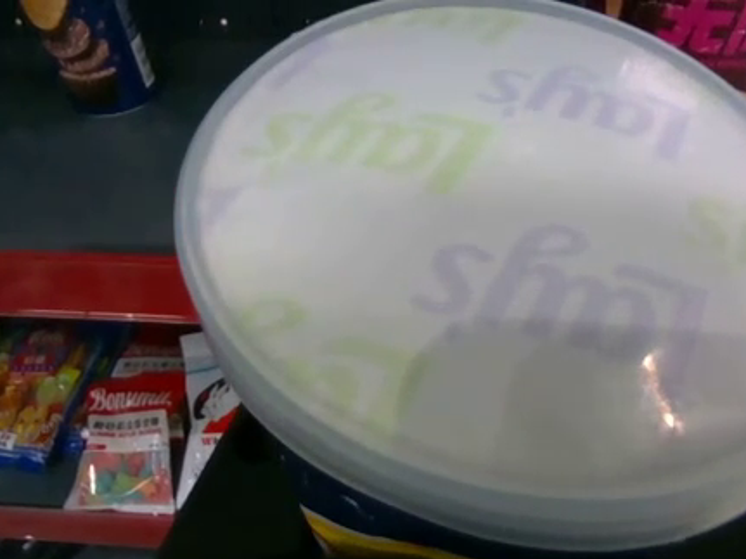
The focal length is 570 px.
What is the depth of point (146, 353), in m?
0.772
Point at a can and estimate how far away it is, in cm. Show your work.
Location: (92, 42)
Endpoints: (56, 63), (137, 30)
Span in pixels = √((137 - 56)² + (63 - 30)²) = 87 px
Real span ≈ 6.2 cm
Distance from the camera = focal length · real span / span in pixels = 570 · 6.2 / 87 = 40.6 cm
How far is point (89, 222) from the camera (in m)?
0.335
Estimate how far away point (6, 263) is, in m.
0.321
